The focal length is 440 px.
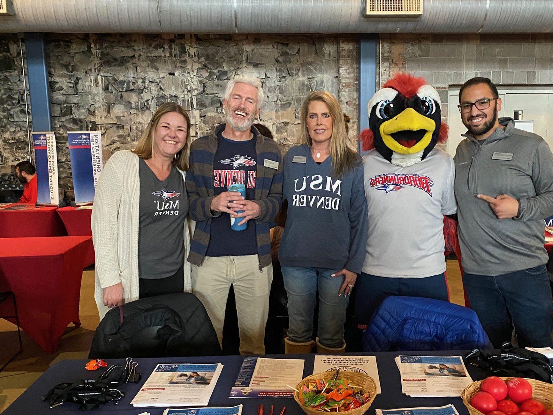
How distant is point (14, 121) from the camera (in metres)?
6.23

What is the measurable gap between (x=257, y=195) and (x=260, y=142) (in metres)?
0.26

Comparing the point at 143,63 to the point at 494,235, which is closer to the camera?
the point at 494,235

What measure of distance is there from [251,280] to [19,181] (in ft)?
17.7

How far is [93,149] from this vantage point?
5117mm

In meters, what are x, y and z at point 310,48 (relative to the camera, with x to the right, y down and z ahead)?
(0.47, -2.15, 5.94)

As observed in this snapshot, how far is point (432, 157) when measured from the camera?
203cm

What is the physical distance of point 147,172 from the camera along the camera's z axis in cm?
206

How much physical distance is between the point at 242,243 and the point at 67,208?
11.7ft

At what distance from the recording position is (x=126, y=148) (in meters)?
6.38

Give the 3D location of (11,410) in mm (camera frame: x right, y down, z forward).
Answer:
(-672, 517, 1170)

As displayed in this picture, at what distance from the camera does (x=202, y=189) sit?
2111 millimetres

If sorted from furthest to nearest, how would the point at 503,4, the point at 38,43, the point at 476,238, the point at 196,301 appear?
the point at 38,43 > the point at 503,4 > the point at 476,238 > the point at 196,301

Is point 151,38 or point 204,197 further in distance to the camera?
point 151,38

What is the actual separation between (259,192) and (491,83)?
1.17m

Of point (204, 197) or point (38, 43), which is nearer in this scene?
point (204, 197)

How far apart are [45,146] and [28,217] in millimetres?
850

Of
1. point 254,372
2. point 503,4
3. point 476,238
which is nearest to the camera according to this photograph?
point 254,372

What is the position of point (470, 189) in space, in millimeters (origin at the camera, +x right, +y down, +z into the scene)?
(906, -82, 1999)

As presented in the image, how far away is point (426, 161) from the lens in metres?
2.01

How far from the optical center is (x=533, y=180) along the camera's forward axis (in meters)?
1.96

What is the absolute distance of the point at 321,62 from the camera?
5.96 meters

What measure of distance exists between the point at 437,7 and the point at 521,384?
15.3ft
